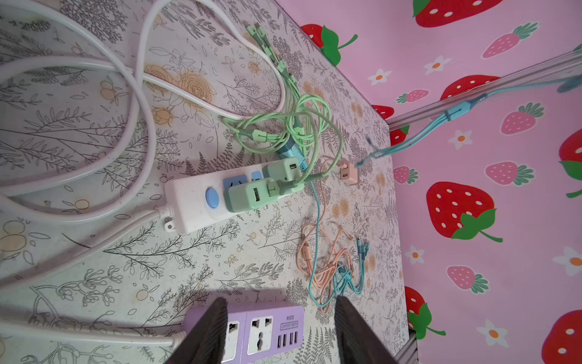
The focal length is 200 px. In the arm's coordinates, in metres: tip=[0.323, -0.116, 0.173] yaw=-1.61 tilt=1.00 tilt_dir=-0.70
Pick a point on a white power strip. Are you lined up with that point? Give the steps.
White power strip: pixel (195, 195)
Going straight down, the gripper lands at: (175, 273)
Error right in the image: about 0.000 m
Error up in the image: about 0.070 m
Image right, in the arm's axes = (cos(yaw), sin(yaw)) = (cos(-1.61), sin(-1.61)) = (-0.039, -0.999)
Image up, in the arm's axes = (-sin(yaw), cos(yaw)) = (0.999, -0.039)
Move = error right * image right + error up * image up = 0.000 * (-0.039, -0.999) + 0.070 * (0.999, -0.039) = (0.070, -0.003) m
Goal = tip + move = (0.323, -0.116) + (0.070, -0.003) = (0.393, -0.119) m
Length of the move = sqrt(0.070^2 + (-0.003)^2) = 0.070 m
Lined up (within 0.02 m)? 0.070 >= 0.02, so no
